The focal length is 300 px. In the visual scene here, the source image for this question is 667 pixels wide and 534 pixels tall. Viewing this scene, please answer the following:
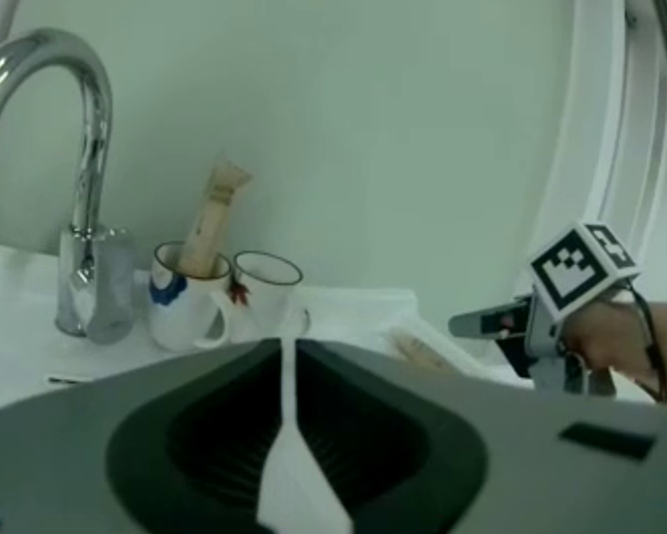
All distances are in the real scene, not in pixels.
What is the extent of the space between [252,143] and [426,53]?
17.18 inches

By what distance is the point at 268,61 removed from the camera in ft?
1.313

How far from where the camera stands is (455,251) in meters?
0.835

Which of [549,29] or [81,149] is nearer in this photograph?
[81,149]

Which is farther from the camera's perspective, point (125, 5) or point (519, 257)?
point (519, 257)

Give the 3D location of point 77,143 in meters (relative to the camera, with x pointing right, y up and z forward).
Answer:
(-0.365, 0.160, 0.316)

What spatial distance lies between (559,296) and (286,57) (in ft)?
1.597

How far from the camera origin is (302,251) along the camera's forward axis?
1.912 feet

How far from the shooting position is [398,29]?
0.485 m

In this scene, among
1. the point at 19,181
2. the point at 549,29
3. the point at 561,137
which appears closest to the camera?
the point at 19,181

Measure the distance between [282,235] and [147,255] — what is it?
236 millimetres

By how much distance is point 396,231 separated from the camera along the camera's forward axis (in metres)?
0.688

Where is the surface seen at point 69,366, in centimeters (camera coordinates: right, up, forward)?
(-22.9, -10.4, 21.7)

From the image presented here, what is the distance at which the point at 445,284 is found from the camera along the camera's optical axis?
0.866 meters

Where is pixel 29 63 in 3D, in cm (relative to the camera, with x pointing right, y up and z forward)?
(-14.8, 9.1, 8.1)

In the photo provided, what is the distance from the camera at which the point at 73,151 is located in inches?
12.52

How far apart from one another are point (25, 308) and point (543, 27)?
4.630ft

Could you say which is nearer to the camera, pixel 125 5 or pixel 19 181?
pixel 125 5

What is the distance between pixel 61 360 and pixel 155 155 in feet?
1.010

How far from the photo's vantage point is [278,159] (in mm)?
482

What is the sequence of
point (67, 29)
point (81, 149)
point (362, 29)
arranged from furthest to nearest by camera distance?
point (362, 29)
point (67, 29)
point (81, 149)

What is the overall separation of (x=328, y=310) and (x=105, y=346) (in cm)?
29.7

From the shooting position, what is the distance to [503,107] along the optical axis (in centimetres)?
73.0
